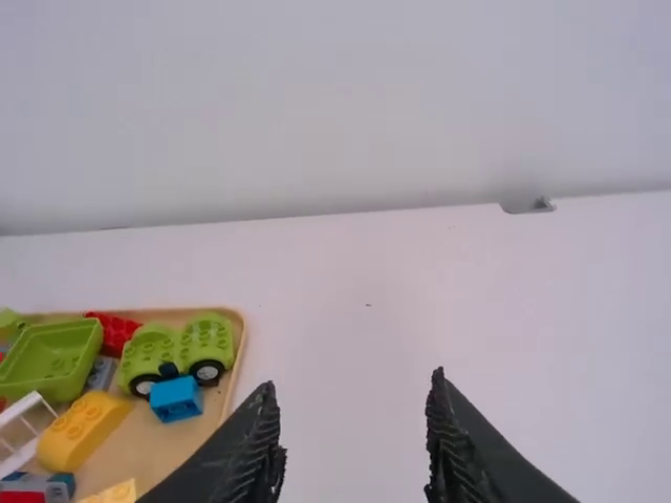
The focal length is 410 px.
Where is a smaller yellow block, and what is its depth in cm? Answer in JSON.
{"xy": [81, 429], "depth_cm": 29.9}
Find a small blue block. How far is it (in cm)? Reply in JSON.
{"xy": [177, 399], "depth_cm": 30.9}
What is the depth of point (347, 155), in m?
0.539
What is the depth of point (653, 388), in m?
0.324
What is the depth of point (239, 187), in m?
0.560
